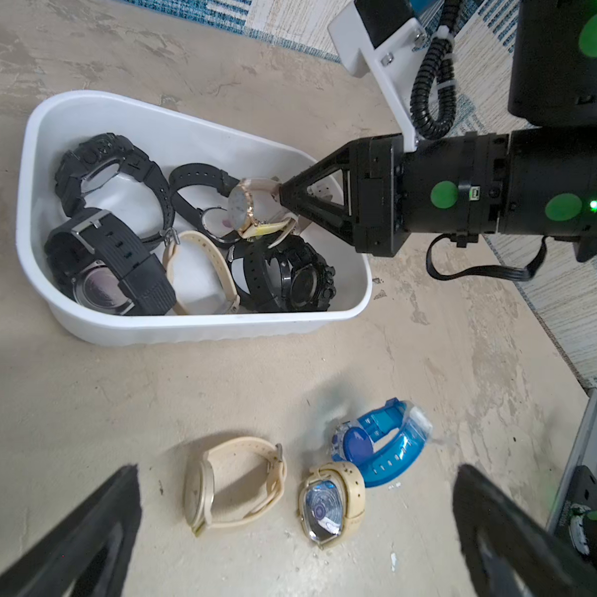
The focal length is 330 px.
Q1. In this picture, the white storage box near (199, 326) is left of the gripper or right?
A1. Left

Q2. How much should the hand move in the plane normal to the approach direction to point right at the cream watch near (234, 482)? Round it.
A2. 4 centimetres to the left, then 12 centimetres down

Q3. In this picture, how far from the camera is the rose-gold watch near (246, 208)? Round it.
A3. 25 centimetres

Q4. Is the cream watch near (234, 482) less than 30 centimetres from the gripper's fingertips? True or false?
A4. True

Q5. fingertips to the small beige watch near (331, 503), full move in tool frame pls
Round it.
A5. 2 centimetres to the right, then 13 centimetres down, then 8 centimetres forward

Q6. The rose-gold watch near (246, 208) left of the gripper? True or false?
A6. True

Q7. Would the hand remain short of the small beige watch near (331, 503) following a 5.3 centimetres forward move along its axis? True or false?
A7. True

